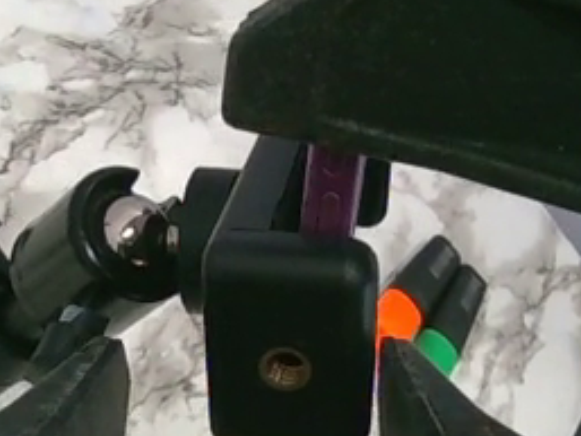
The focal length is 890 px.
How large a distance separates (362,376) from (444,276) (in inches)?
16.10

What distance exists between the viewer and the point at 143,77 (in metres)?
0.47

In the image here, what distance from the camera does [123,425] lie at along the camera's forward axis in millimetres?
142

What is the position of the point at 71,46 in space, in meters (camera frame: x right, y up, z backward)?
(-0.110, 0.086, -0.446)

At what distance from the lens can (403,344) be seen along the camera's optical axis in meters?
0.14

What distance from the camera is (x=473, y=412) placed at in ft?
0.35

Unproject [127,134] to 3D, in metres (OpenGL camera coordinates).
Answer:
(-0.081, 0.041, -0.442)

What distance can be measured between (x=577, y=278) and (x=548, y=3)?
581 millimetres

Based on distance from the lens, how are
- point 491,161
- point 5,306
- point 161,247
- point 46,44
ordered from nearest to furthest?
point 491,161, point 161,247, point 5,306, point 46,44

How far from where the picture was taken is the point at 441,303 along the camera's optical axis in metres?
0.52

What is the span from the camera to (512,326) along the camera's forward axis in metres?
0.57

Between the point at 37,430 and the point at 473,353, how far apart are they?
1.498 ft

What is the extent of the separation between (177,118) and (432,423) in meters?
0.38

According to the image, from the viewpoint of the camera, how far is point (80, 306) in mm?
158

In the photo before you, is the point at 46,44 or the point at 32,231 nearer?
the point at 32,231

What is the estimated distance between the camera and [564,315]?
0.61 metres

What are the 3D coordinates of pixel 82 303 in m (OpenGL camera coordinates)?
(-0.037, -0.015, -0.158)

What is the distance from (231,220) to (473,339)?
42.9 cm

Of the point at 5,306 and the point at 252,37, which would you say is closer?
the point at 252,37

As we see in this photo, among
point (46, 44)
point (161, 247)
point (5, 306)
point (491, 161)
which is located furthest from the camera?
point (46, 44)

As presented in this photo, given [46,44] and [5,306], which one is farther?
[46,44]

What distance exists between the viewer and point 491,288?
22.64 inches
